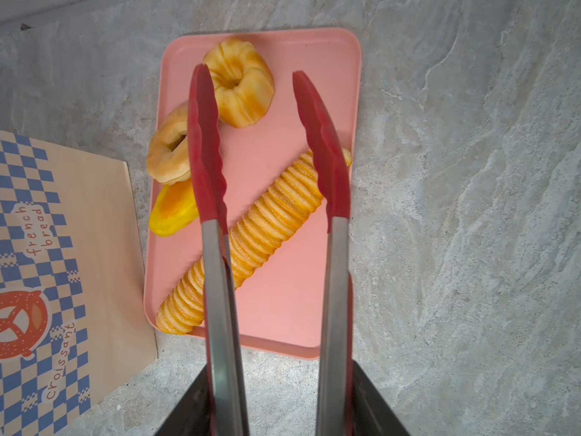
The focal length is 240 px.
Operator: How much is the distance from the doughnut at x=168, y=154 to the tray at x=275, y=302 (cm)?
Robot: 21.7 cm
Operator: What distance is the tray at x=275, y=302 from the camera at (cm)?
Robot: 31.8 cm
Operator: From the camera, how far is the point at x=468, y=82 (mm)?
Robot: 296 mm
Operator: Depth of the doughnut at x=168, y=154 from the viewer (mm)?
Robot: 292 mm
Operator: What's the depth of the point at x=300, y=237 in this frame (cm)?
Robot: 31.5 cm
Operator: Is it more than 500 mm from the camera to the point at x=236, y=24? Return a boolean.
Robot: false
